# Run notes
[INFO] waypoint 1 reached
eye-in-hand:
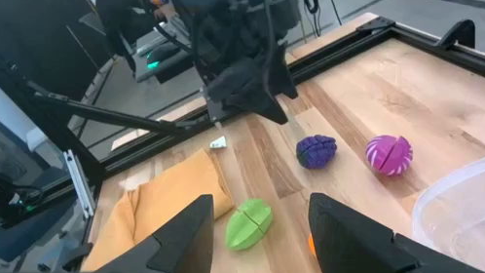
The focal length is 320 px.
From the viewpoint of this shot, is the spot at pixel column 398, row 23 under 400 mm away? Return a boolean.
false
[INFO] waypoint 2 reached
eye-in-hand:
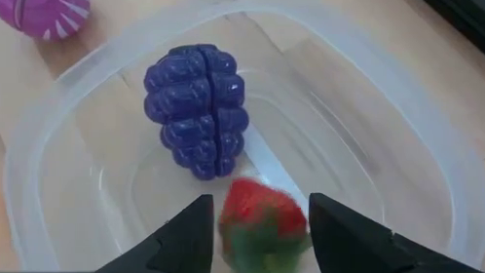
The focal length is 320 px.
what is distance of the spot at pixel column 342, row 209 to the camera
about 90 mm
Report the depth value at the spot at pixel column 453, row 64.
about 192 mm
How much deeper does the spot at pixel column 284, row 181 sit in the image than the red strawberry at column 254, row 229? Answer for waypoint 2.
about 70 mm
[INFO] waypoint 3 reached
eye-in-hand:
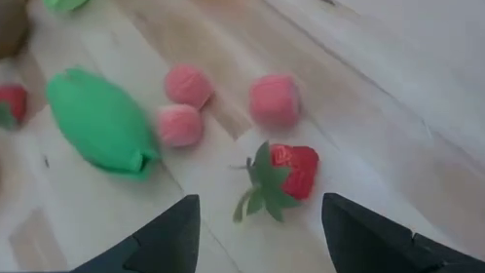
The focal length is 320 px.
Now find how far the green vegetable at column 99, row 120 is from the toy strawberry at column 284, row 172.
about 112 mm
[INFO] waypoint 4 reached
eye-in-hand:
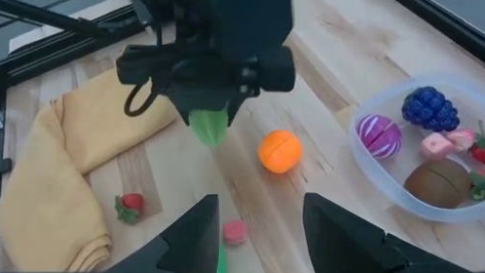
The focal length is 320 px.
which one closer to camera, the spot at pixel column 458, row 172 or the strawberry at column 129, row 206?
the spot at pixel column 458, row 172
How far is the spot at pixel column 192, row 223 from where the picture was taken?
about 79 mm
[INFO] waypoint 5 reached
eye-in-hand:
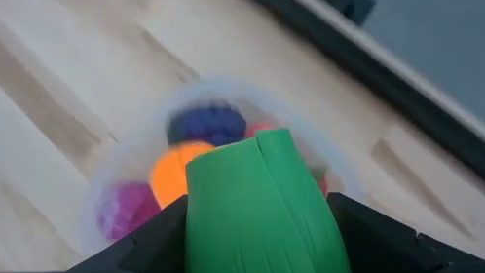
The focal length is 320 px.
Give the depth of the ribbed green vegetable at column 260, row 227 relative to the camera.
about 74 mm
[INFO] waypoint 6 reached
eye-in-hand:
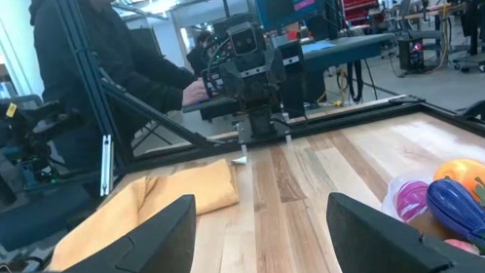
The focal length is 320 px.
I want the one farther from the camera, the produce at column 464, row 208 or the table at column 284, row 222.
the table
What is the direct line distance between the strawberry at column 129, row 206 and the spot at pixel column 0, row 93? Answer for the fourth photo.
about 432 mm
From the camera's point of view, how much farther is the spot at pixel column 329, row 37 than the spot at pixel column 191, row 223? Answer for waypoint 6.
about 1471 mm
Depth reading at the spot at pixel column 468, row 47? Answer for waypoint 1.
about 571 mm
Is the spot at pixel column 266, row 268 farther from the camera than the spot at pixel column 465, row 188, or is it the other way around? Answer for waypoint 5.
the spot at pixel column 465, row 188
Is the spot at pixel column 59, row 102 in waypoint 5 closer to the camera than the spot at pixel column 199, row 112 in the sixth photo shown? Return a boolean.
true
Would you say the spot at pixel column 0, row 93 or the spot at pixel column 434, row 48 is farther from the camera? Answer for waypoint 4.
the spot at pixel column 0, row 93
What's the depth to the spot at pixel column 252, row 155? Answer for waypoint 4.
about 432 mm
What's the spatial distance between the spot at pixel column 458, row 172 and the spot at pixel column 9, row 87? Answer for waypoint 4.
about 751 mm
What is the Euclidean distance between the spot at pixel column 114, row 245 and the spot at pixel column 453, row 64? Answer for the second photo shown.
about 219 mm
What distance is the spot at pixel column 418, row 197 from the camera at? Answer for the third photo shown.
about 152 mm
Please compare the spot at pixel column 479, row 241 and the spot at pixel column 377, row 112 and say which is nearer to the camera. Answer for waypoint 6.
the spot at pixel column 479, row 241
